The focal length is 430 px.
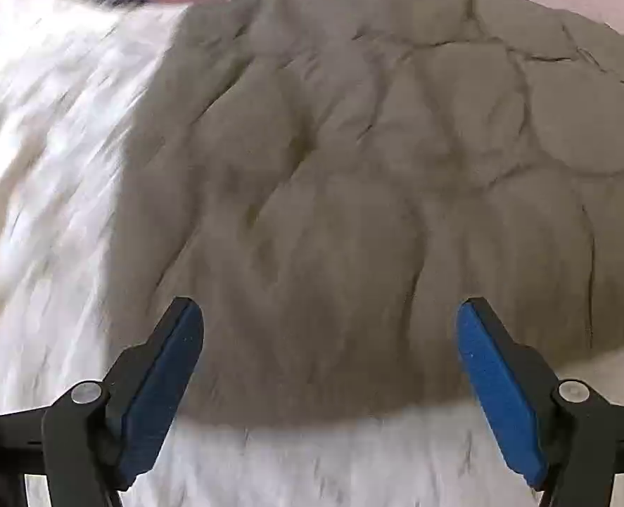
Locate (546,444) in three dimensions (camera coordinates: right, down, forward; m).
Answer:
(0.042, 0.037, 0.066)

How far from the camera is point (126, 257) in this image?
0.221m

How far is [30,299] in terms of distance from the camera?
241 mm

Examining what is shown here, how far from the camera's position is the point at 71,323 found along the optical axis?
0.239 m

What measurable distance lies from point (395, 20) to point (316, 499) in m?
0.297

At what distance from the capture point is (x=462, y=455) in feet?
0.646

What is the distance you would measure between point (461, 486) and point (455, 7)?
1.050 feet

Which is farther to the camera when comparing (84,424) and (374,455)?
(374,455)

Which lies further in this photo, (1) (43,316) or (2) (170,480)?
(1) (43,316)

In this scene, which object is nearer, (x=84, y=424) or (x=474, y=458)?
(x=84, y=424)

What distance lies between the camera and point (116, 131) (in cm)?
34.3

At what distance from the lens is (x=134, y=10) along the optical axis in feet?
1.348

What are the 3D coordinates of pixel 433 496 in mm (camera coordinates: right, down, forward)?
(58, 123, 186)

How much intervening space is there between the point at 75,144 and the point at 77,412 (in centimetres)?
32.8

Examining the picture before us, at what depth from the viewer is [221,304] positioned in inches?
8.20

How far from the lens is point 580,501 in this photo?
4.9 centimetres

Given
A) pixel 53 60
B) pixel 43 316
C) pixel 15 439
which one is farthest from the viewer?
pixel 53 60

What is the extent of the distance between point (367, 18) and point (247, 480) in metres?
0.294

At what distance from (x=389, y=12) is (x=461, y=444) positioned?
0.919ft

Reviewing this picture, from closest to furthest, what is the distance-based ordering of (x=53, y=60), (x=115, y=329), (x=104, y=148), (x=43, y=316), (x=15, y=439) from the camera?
1. (x=15, y=439)
2. (x=115, y=329)
3. (x=43, y=316)
4. (x=104, y=148)
5. (x=53, y=60)

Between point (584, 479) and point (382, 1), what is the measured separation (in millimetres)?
310

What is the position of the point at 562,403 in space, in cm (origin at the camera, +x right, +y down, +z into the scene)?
(4.7, 3.1, 7.0)

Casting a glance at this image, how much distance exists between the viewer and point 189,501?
7.13 inches
